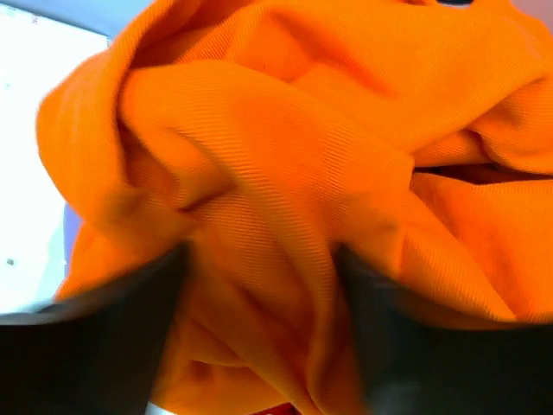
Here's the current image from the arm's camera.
The spot at pixel (158, 111) is at a depth of 109 mm.
The spot at pixel (44, 361) is at a depth of 53 mm.
The spot at pixel (120, 22) is at a depth of 323 mm.
The spot at pixel (220, 142) is at a depth of 107 mm.
The spot at pixel (412, 297) is at a depth of 89 mm.
